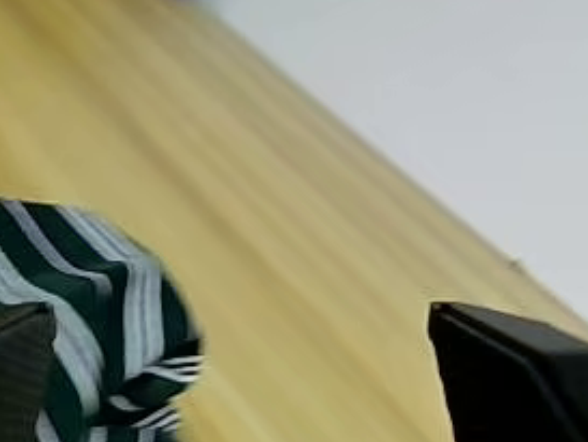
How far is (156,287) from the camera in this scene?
0.19m

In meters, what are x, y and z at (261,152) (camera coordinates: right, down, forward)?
(-0.030, -0.063, 0.604)

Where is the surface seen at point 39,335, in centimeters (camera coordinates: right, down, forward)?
(-3.7, 1.7, 9.3)

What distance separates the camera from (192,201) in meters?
0.44

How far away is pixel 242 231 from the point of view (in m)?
0.44

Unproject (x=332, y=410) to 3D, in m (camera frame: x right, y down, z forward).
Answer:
(0.019, 0.095, 0.323)

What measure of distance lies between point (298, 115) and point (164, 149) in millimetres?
342

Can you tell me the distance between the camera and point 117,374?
173 millimetres

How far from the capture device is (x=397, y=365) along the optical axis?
40.4 centimetres

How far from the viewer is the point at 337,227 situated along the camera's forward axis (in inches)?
21.60

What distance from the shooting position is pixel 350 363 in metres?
0.37

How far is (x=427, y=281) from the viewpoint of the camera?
1.819 ft

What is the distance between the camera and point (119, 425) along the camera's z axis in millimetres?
175

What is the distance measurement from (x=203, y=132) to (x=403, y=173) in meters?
0.38
